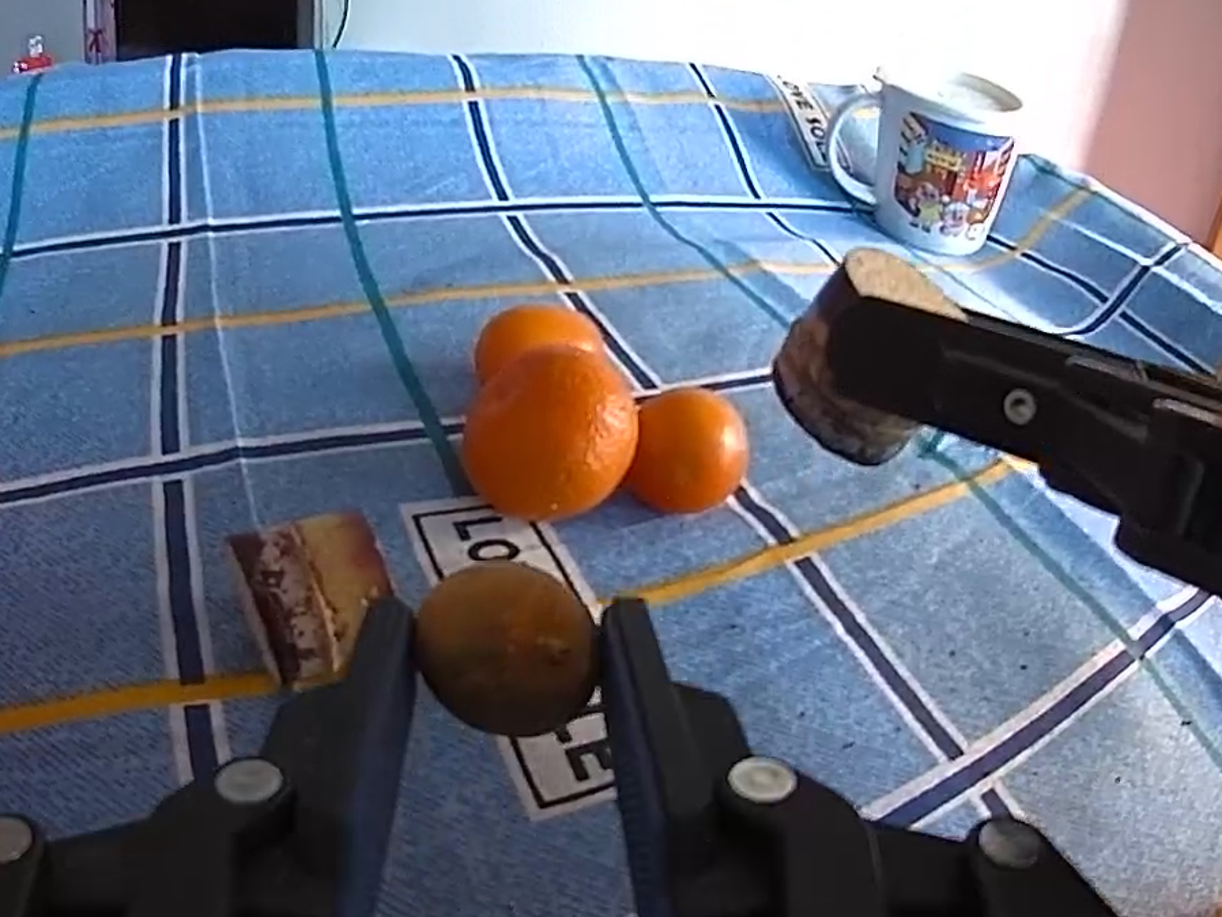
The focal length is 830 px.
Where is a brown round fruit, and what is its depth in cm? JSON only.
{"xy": [502, 634], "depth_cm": 11.0}
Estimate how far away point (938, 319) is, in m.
0.12
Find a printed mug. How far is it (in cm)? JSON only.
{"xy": [934, 192], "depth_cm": 41.8}
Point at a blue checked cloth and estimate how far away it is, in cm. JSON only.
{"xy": [215, 285], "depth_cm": 31.1}
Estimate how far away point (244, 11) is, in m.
1.54
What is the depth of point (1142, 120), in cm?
82.3
